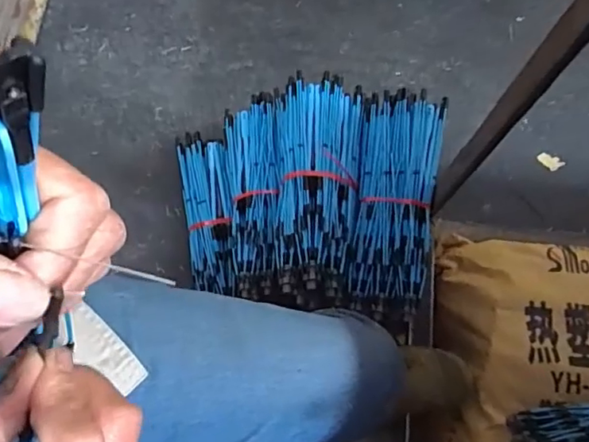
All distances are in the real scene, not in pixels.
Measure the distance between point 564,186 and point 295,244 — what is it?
586 millimetres

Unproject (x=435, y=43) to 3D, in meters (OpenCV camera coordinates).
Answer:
(0.294, -0.371, 1.129)

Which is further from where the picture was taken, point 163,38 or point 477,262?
point 163,38

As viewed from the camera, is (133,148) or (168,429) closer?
(168,429)

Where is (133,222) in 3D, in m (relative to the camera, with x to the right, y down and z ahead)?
(-0.299, 0.004, 1.004)

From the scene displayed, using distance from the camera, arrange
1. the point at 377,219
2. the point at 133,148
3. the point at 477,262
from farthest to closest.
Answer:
the point at 133,148 > the point at 477,262 > the point at 377,219

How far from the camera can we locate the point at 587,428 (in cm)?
65.8

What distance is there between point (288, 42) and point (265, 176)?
1.331 ft

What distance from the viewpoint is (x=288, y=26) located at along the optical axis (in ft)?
3.674

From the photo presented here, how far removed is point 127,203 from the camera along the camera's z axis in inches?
40.07

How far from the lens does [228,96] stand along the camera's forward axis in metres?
1.089

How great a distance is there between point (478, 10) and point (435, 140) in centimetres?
55.2

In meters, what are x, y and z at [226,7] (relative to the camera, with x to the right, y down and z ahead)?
(-0.144, -0.448, 1.137)

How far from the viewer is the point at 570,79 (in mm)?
1114

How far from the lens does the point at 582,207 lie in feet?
3.182

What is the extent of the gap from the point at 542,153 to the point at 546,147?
0.80 inches

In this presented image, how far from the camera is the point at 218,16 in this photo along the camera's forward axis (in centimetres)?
113.5

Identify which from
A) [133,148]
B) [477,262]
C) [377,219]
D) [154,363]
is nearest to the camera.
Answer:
[154,363]

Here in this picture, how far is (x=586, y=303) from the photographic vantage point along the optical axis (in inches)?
30.65

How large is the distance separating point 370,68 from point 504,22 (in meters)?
0.309

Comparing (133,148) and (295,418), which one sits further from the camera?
(133,148)

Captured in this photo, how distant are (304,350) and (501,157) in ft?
2.650

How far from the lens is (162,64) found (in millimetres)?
1107
